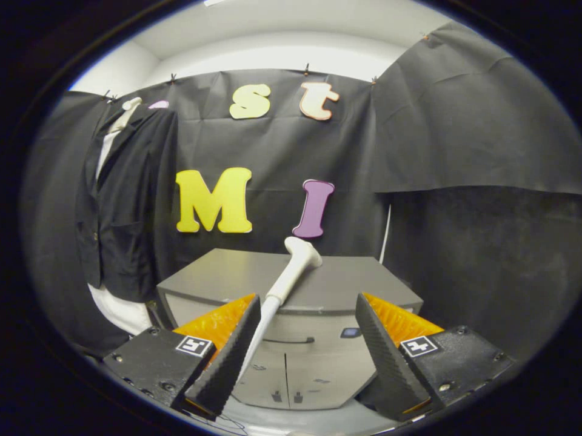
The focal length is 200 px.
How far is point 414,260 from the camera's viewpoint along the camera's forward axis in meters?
0.579

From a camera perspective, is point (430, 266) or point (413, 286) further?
point (413, 286)

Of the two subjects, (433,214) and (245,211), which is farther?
(245,211)

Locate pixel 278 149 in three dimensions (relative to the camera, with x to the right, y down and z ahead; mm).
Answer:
(-58, -329, 780)

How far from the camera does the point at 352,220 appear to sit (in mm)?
834

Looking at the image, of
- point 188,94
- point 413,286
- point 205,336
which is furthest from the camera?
point 188,94

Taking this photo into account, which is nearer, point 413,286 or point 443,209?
point 443,209

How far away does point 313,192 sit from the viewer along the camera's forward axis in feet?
2.684

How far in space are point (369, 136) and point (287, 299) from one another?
829mm

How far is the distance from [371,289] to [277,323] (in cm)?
20.4

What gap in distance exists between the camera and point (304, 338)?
0.989ft

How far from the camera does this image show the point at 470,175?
29.7 cm

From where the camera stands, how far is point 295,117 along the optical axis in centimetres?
76.8

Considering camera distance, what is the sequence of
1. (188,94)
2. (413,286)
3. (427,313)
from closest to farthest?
(427,313) < (413,286) < (188,94)

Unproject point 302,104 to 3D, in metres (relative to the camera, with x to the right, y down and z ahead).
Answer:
(0.038, -0.601, 0.754)

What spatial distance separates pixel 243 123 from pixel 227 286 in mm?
774

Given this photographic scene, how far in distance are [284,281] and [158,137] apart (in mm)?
510

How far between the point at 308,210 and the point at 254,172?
11.45 inches

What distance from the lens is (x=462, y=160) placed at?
0.317 meters

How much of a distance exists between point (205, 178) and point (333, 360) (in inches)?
33.91

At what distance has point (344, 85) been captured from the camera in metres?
0.748

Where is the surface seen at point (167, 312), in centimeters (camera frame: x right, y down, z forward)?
(-27.9, 23.1, 30.8)

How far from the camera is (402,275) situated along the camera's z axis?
0.639 metres
